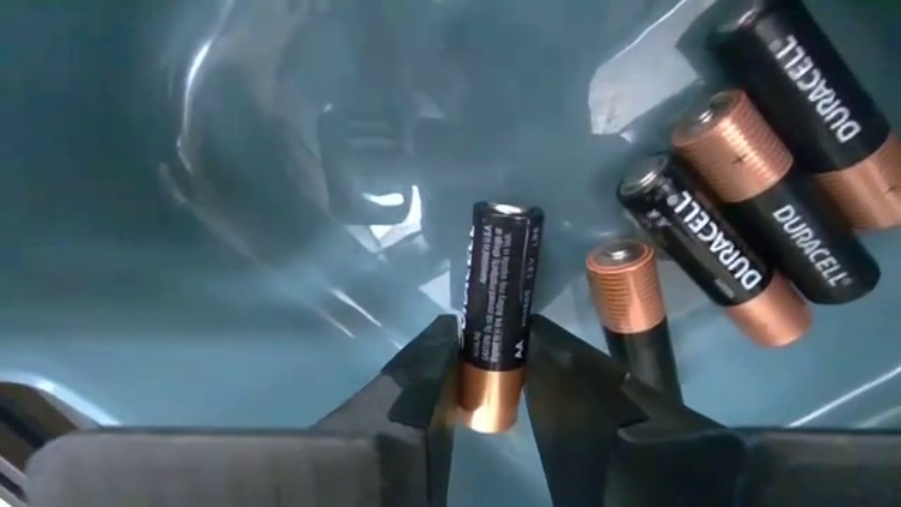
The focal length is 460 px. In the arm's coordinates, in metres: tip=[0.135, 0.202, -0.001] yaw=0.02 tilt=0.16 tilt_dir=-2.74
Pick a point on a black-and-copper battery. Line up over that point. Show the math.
Black-and-copper battery: pixel (503, 283)
Spot straight below the gripper: (495, 336)
Gap right in the picture ~ 0.001 m
Gap up in the picture ~ 0.022 m
Picture right, in the arm's axes = (cos(yaw), sin(yaw)) = (cos(0.02), sin(0.02)) = (1.000, 0.020)
Picture up, in the arm's axes = (-sin(yaw), cos(yaw)) = (-0.020, 1.000)
Move = gap right * picture right + gap up * picture up = 0.001 * (1.000, 0.020) + 0.022 * (-0.020, 1.000) = (0.001, 0.022) m
New position = tip + move = (0.135, 0.202) + (0.001, 0.022) = (0.136, 0.224) m
Distance to move = sqrt(0.001**2 + 0.022**2) = 0.022 m
Already lined up (within 0.02 m)? 0.022 >= 0.02, so no
